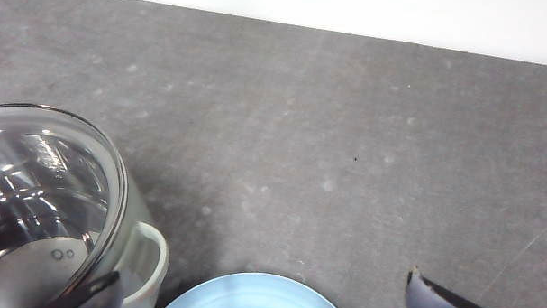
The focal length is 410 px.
Query: Determine if the lid @ column 49, row 200 is positioned left of the end effector.
Result: Yes
Query: How far is it, along the gripper's heading, from the fingertips to the lid @ column 49, row 200? Report lengths in metres.
Result: 0.260m
